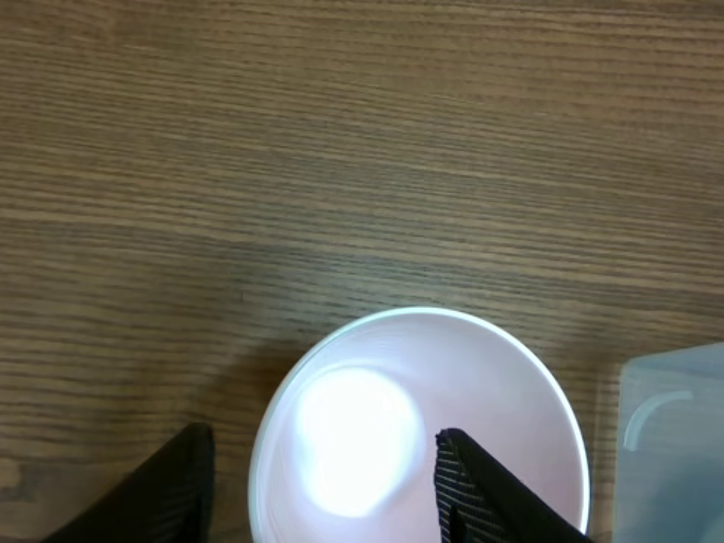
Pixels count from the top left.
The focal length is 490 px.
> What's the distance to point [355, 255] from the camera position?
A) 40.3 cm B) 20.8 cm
B)
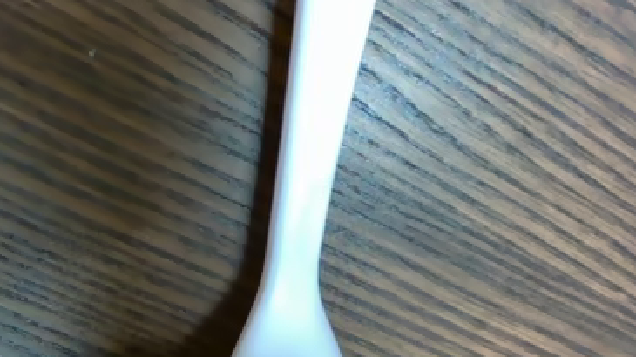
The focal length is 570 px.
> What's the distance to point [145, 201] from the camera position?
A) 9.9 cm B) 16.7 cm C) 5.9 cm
A)
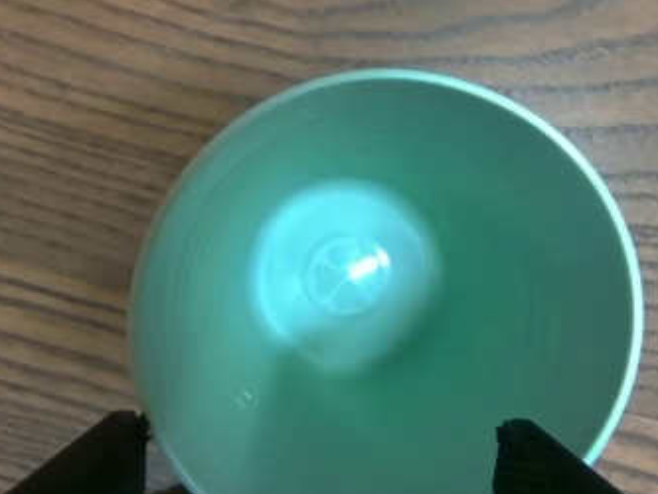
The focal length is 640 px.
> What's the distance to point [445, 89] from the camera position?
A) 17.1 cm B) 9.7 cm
B)
